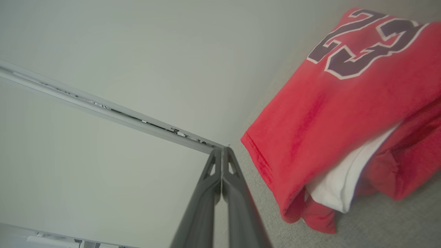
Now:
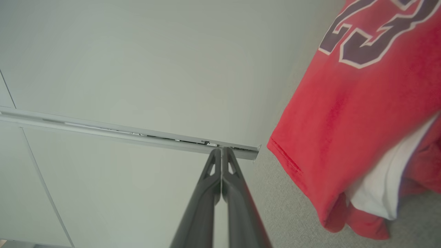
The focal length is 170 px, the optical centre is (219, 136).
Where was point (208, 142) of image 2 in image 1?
[178, 131]
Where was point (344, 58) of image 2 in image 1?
[329, 68]
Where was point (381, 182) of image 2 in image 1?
[342, 177]
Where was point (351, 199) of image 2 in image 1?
[311, 193]
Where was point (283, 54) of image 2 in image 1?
[268, 63]
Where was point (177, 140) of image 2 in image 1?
[144, 122]
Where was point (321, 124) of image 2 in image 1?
[297, 124]
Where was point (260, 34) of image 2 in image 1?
[251, 38]
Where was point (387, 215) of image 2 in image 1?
[341, 208]
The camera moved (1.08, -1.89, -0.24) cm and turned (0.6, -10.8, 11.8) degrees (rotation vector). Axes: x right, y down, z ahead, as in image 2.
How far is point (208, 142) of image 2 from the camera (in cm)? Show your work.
In image 1: (178, 131)
Lens distortion: small
With the camera's turn undone = (178, 131) rotated by (-0.6, 10.8, -11.8) degrees = (211, 138)
Parallax in y = 138 - 142 = -4 px, too small to triangulate
Depth by eye ≈ 76.8 cm
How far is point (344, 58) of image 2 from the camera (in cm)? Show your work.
In image 1: (329, 68)
Lens distortion: small
With the camera's turn undone = (329, 68) rotated by (-0.6, 10.8, -11.8) degrees = (361, 32)
Parallax in y = 32 - 58 = -26 px
Pixels from centre = 32 - 136 = -104 px
Depth = (focal length × move down - pixels from centre × move ahead) / parallax = (170 × (-1.89) - (-104) × (-0.24)) / (-26) = (-321.3 - 24.96) / (-26) = -346.26 / (-26) = 13.3 cm
